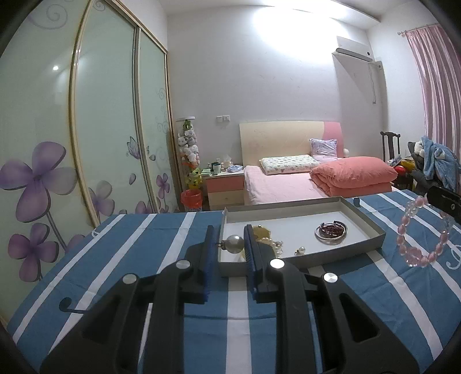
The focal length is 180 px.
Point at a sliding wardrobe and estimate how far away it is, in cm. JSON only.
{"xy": [101, 115], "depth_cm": 85.4}
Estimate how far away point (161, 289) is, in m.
0.056
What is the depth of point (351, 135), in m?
2.140
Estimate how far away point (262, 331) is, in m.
0.160
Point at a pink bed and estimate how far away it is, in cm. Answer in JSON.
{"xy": [288, 184], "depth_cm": 153.1}
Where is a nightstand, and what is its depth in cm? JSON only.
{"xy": [225, 187], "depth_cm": 204.8}
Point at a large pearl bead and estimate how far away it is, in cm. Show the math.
Position in the image: (235, 244)
Edge pixels: (228, 252), (235, 234)
Size in pixels = √((235 − 228)² + (252 − 234)²) = 19 px
Physical size ≈ 1.3 cm
Distance from the camera = focal length × physical size ÷ size in pixels = 180 × 1.3 ÷ 19 = 12.3 cm
